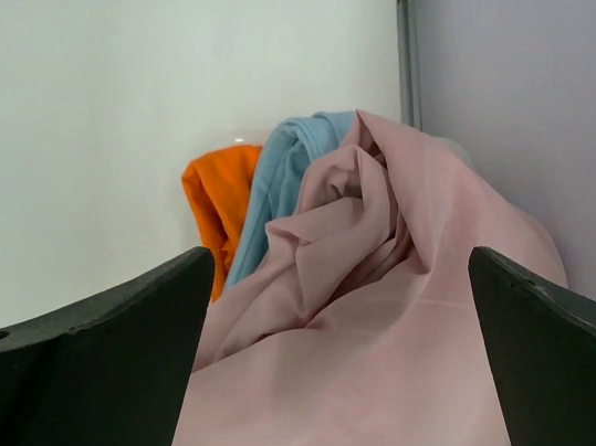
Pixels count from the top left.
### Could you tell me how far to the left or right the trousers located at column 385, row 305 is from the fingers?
Right by 1.9 centimeters

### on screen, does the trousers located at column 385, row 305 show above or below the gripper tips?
Below

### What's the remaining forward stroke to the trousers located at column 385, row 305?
0.8 centimeters

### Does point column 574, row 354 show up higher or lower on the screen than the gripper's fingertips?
Lower

